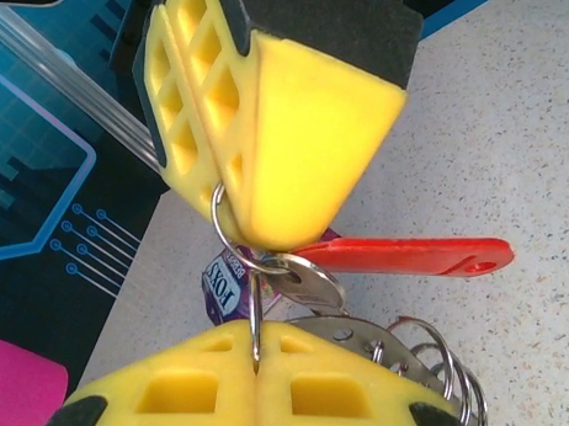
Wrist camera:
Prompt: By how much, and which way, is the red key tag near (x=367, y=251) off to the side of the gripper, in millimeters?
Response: Approximately 20 mm right.

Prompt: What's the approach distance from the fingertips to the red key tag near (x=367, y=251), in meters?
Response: Around 0.007 m to go.

